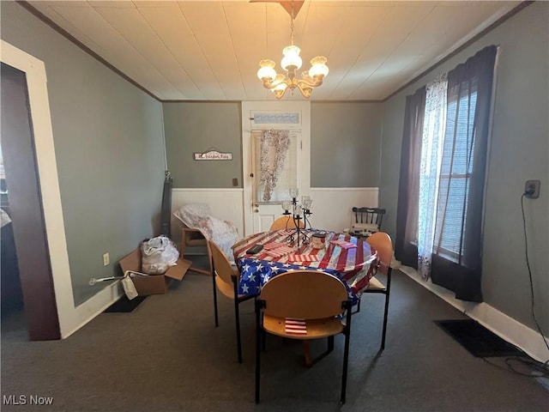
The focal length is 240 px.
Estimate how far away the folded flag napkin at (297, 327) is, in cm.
135.1
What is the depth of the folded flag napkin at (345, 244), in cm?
189.7
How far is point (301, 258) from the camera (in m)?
1.56
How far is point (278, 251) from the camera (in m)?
1.70
